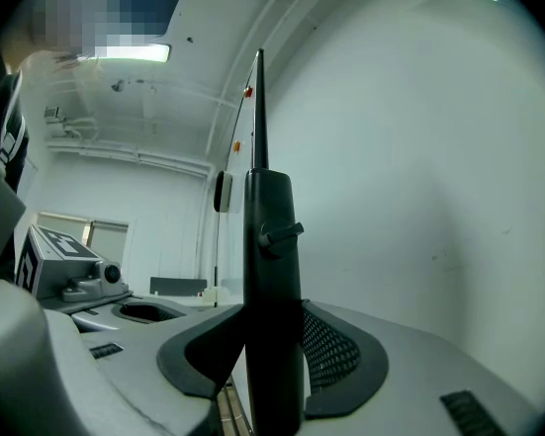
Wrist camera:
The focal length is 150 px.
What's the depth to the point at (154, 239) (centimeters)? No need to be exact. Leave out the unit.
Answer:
168
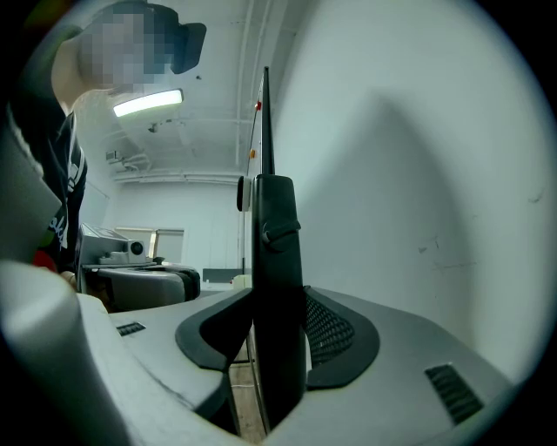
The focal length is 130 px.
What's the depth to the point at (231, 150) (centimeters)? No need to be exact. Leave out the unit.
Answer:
231
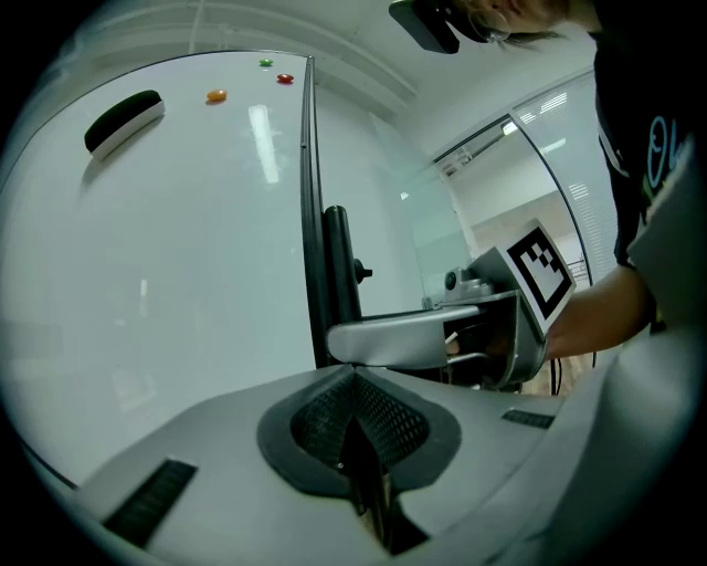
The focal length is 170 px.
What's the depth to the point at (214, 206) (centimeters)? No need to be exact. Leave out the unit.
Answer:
40
